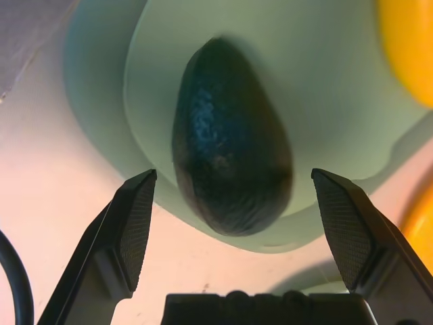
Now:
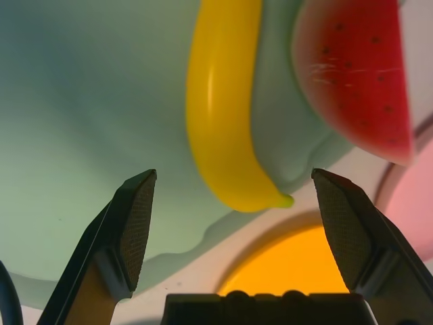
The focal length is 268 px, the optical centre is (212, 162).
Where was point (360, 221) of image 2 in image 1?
on the gripper
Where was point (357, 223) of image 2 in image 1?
on the gripper
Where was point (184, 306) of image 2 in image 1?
on the gripper
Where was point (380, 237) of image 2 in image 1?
on the gripper
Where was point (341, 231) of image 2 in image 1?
on the gripper
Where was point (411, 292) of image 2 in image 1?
on the gripper
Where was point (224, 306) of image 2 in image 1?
on the gripper
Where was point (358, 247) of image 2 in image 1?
on the gripper
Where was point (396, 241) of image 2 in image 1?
on the gripper
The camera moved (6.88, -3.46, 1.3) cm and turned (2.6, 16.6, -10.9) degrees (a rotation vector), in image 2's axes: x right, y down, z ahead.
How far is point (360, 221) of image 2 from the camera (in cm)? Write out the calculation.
Match in image 1: it moves with the camera, so can't triangulate
Depth ≈ 8.6 cm
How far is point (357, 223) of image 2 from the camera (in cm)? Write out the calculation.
Match in image 1: it moves with the camera, so can't triangulate
Depth ≈ 8.7 cm
